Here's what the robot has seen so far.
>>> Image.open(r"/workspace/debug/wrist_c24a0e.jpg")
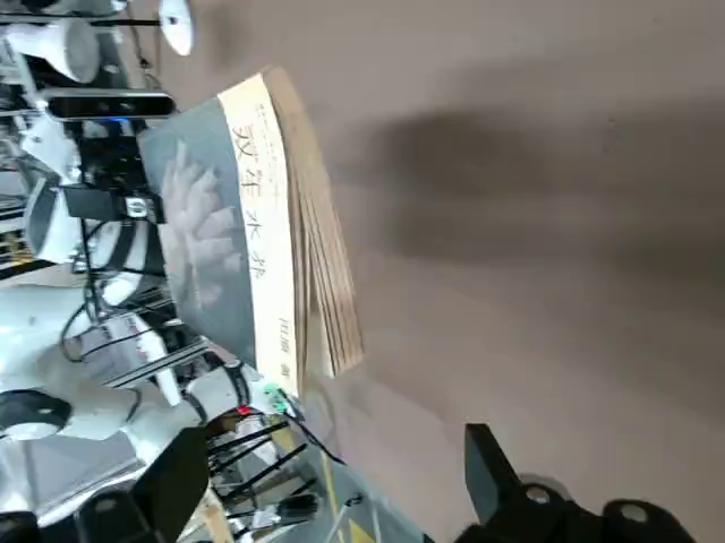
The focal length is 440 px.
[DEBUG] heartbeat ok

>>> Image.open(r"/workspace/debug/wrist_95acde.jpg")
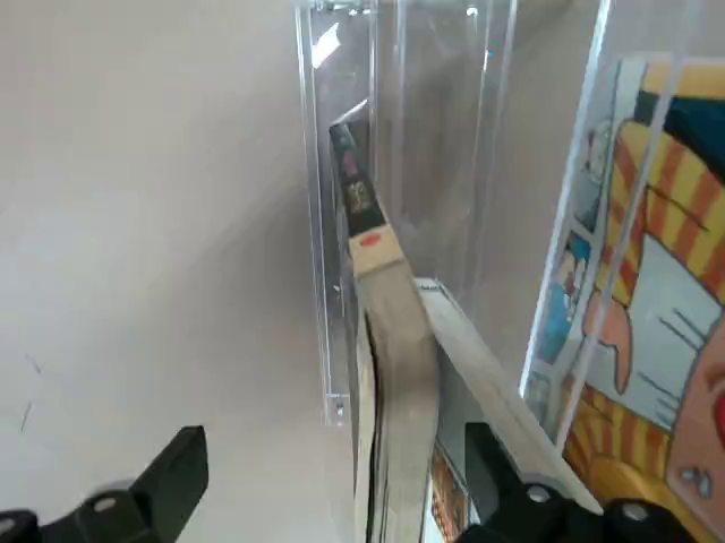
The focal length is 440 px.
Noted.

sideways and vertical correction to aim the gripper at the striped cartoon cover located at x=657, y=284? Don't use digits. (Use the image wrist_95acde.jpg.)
eight centimetres right / six centimetres up

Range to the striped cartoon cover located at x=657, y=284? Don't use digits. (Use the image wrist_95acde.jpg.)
eleven centimetres

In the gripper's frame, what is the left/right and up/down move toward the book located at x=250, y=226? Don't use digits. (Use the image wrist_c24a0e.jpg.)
six centimetres left / seven centimetres up

